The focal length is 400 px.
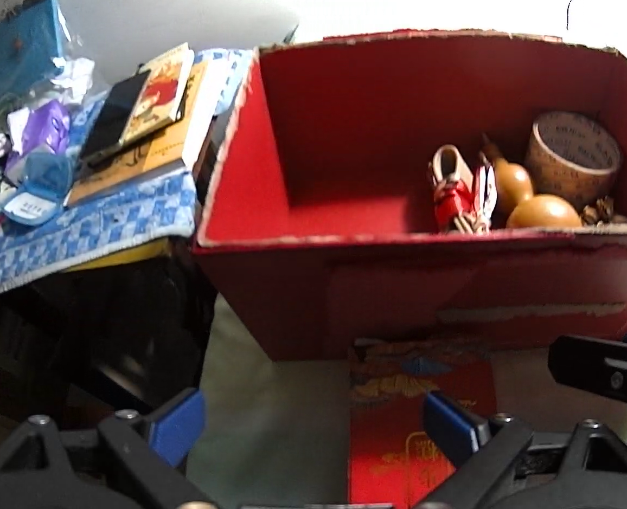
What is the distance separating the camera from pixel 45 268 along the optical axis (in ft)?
1.348

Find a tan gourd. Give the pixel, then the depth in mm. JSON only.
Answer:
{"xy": [542, 211], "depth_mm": 236}

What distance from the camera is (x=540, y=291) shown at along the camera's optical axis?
0.577 feet

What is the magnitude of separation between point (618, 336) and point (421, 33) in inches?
10.06

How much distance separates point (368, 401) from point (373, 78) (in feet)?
0.755

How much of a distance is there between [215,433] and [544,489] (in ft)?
0.768

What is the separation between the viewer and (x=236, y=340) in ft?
0.943

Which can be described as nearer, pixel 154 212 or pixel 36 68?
pixel 154 212

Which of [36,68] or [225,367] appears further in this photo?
[36,68]

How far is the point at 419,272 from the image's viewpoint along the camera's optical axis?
168 mm

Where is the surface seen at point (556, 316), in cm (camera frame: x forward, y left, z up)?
(19.5, -13.6, -3.2)

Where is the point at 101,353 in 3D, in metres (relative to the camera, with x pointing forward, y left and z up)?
(0.757, 0.454, -0.201)

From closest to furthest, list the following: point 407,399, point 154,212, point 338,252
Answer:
point 338,252 → point 407,399 → point 154,212

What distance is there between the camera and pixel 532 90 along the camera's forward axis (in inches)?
10.91

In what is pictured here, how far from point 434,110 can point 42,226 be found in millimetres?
478

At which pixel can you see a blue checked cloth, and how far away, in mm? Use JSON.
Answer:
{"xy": [89, 225], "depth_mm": 419}

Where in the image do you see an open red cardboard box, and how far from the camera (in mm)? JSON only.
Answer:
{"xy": [468, 295], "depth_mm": 181}

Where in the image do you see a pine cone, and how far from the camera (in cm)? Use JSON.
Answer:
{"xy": [604, 208], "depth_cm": 24.0}

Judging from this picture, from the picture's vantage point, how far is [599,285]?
0.550ft

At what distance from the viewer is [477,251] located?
154mm

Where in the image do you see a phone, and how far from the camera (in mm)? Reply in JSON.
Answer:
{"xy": [116, 122], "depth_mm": 469}

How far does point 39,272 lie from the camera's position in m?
0.411
